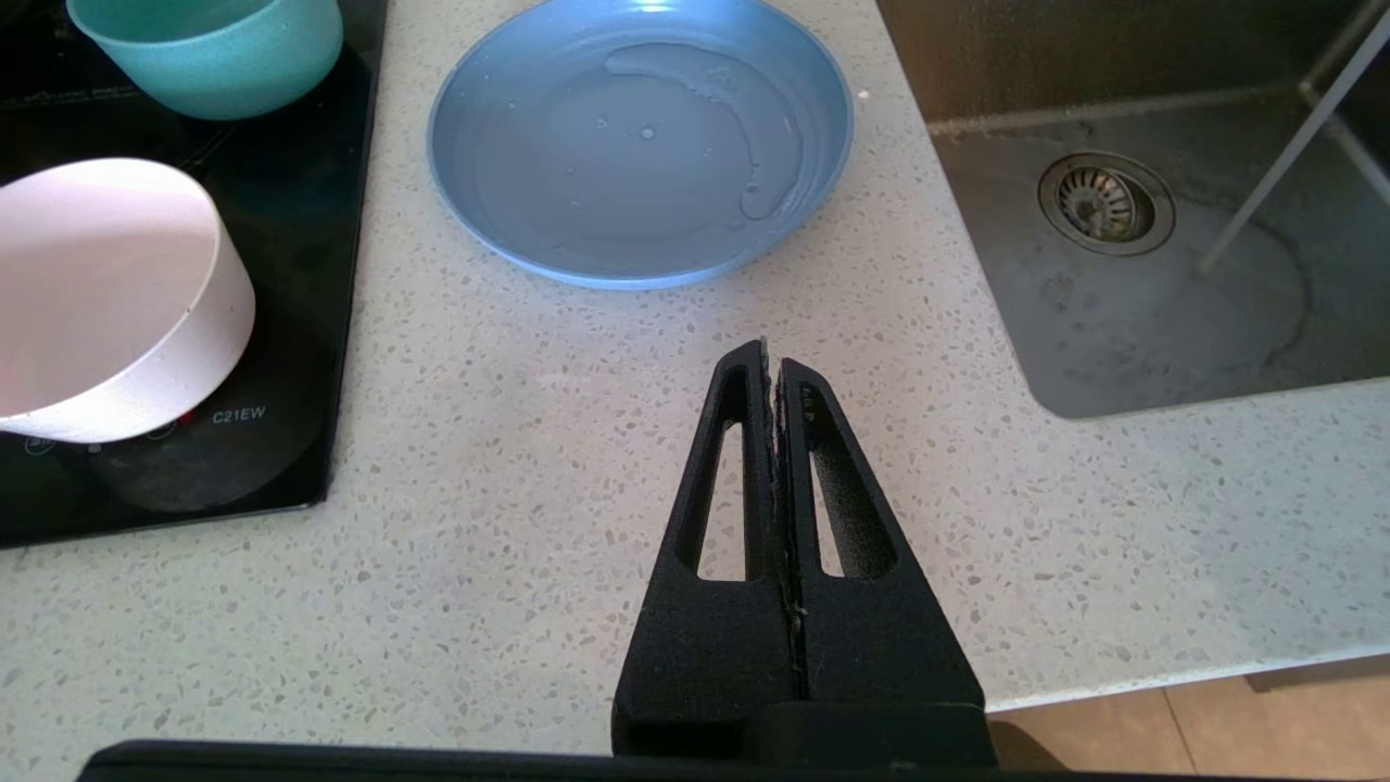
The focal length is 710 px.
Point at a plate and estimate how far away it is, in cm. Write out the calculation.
Location: (642, 142)
Endpoints: (428, 144), (850, 144)
Apparent size = 850 - 428 = 422 px
True size: about 20.2 cm
Depth = focal length * true size / apparent size = 710 * 20.2 / 422 = 34.0 cm
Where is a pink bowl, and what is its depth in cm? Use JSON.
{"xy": [110, 293], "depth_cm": 32.4}
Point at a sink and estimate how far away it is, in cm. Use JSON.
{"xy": [1141, 303], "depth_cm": 57.9}
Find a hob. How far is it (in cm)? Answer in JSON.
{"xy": [162, 478], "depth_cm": 29.4}
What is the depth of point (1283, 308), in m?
0.572
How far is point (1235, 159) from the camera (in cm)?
64.8
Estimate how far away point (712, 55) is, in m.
0.396
